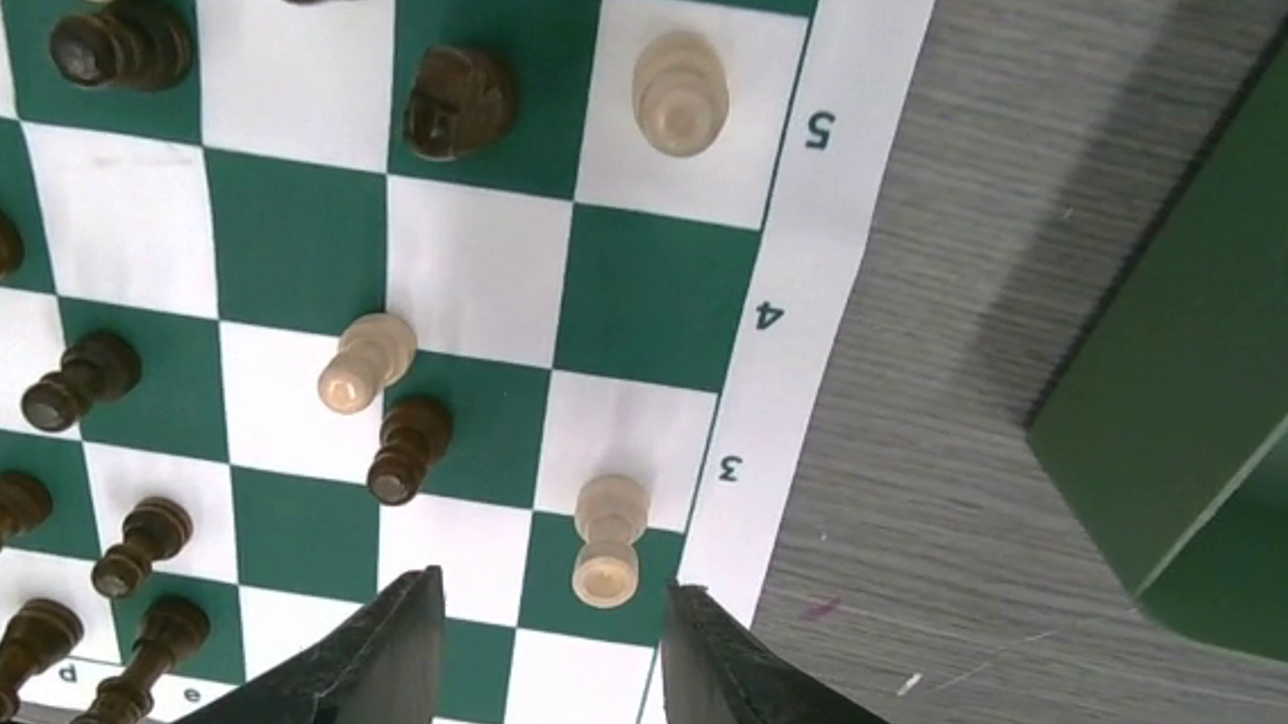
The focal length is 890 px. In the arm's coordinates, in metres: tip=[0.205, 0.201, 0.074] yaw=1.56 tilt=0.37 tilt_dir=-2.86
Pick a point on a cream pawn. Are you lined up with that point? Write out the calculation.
Cream pawn: pixel (612, 536)
Where the gripper would land: (582, 442)
Offset right in the image ~ 0.009 m
Offset up in the image ~ -0.012 m
Image right, in the arm's axes = (cos(yaw), sin(yaw)) = (cos(1.56), sin(1.56)) = (0.011, 1.000)
Image up, in the arm's axes = (-sin(yaw), cos(yaw)) = (-1.000, 0.011)
Move = offset right * image right + offset up * image up = 0.009 * (0.011, 1.000) + (-0.012) * (-1.000, 0.011) = (0.012, 0.009) m
Goal = tip + move = (0.205, 0.201) + (0.012, 0.009) = (0.217, 0.210) m
Length of the move = sqrt(0.012**2 + 0.009**2) = 0.015 m
Lined up (within 0.02 m)? 0.015 < 0.02, so yes
